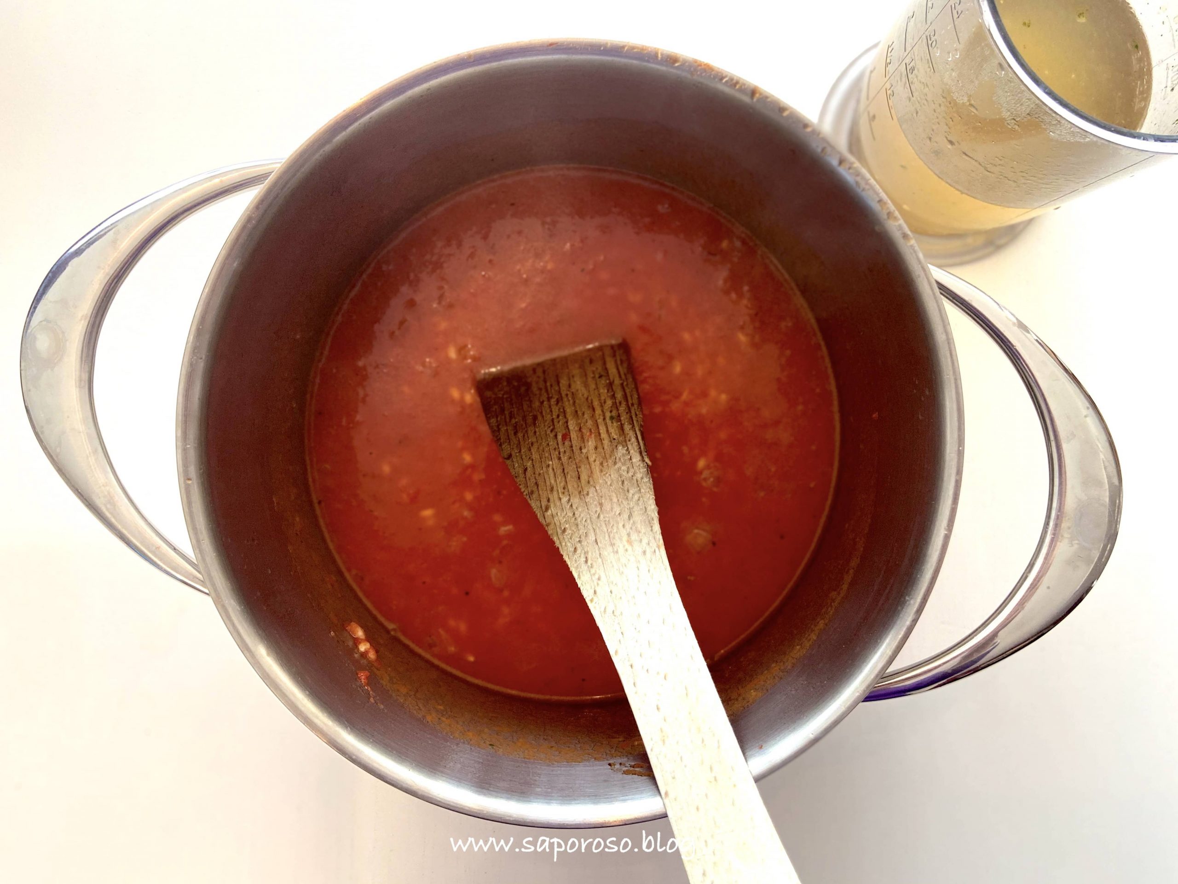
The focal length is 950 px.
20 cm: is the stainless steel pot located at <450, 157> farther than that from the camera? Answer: Yes
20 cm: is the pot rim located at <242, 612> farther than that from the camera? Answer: Yes
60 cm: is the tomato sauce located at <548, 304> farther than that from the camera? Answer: No
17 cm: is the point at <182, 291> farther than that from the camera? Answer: Yes
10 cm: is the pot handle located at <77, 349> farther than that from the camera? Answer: Yes
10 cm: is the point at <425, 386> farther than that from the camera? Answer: Yes
